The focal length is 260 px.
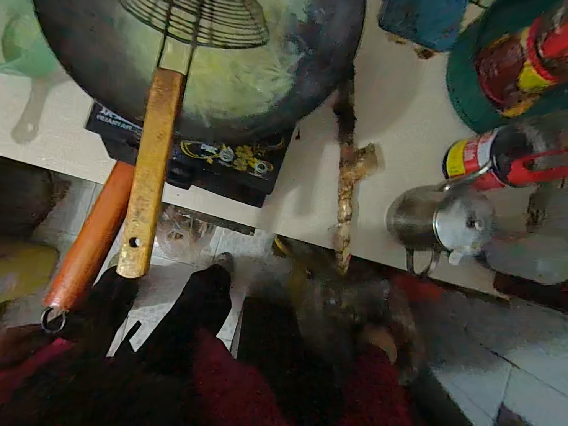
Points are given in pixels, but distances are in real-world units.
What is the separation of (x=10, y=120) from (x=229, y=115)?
16.47 inches

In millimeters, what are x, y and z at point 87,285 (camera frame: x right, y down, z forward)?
(-193, 71, 256)

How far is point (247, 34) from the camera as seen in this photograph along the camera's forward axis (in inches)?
11.36

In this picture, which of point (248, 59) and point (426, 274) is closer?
point (248, 59)

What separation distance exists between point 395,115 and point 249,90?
42.0 cm

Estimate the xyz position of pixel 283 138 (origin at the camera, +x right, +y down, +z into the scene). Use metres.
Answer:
(-0.001, -0.119, 0.417)

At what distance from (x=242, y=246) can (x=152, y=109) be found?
1026 mm

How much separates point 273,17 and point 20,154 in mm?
511

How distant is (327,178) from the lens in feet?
1.74

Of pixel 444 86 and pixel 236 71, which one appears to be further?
pixel 444 86

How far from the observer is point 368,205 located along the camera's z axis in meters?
0.60

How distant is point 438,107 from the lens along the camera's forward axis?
0.57 meters

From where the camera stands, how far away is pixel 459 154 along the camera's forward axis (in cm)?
51.0

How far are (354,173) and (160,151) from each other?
14.17 inches

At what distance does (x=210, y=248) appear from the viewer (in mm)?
1191

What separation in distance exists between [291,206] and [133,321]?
934 mm

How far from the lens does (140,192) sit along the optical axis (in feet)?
0.82

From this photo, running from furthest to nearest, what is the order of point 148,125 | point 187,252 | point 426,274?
point 187,252
point 426,274
point 148,125

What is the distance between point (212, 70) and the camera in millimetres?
336

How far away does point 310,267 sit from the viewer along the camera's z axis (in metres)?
0.71

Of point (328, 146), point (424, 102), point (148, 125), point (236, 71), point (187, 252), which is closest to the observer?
point (148, 125)

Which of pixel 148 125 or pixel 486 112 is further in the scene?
pixel 486 112

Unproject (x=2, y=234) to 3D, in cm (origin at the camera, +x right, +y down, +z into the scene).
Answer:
(-100.2, 7.6, 93.1)
